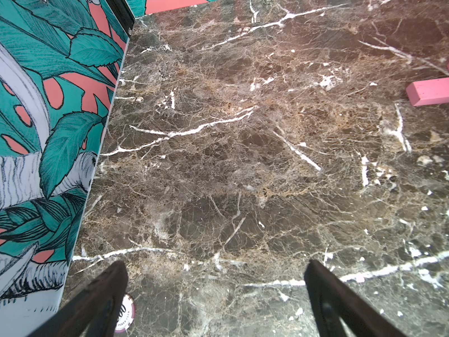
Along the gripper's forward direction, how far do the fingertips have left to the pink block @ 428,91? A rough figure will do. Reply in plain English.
The along-axis distance from the fingertips to the pink block @ 428,91 works out to 20 cm.
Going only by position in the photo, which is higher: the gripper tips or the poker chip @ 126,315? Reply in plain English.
The gripper tips are higher in the photo.
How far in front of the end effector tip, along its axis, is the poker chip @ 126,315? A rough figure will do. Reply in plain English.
Along the gripper's pointing direction, the poker chip @ 126,315 lies ahead of the fingertips by 7 cm.
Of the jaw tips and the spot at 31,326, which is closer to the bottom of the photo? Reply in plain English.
The spot at 31,326 is closer to the bottom edge than the jaw tips.
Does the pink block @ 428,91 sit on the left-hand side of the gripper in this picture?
no
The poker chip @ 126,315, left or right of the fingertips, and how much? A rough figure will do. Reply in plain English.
For the fingers to line up with the poker chip @ 126,315, the hand should shift 11 cm to the left.
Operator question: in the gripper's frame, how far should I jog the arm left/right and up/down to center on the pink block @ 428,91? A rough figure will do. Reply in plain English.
In the gripper's frame, pointing the fingers straight at the pink block @ 428,91 calls for a shift of 29 cm to the right and 5 cm up.
